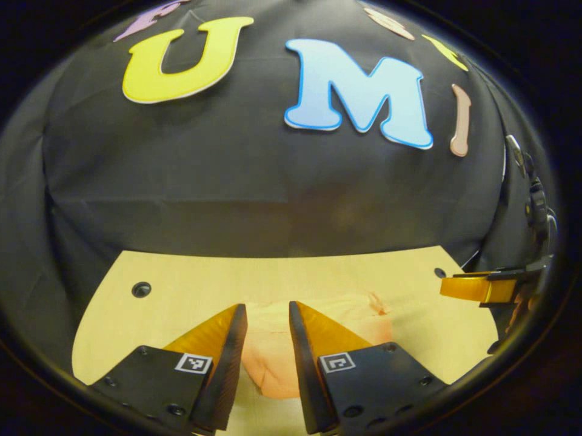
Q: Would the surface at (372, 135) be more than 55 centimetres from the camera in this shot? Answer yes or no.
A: no
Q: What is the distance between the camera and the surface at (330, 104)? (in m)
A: 0.382 metres
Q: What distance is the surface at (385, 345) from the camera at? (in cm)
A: 6.7 centimetres
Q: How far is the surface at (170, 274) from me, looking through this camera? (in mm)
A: 418 millimetres
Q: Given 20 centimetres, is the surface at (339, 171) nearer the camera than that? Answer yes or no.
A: no
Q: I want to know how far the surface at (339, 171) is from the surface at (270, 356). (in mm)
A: 478 millimetres
